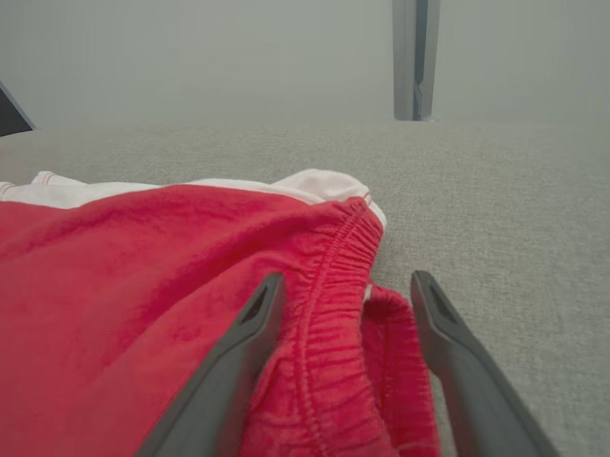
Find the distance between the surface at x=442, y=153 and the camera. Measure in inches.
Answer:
It's roughly 8.9 inches from the lens.
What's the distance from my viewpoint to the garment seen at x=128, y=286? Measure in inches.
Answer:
5.3 inches, roughly.
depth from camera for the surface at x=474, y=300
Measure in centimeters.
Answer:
12.6 centimeters, roughly.
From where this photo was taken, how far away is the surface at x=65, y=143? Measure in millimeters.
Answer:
I'd estimate 386 millimeters.
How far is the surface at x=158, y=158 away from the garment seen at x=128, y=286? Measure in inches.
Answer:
Best guess: 7.5 inches.
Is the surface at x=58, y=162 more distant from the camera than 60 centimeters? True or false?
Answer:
false
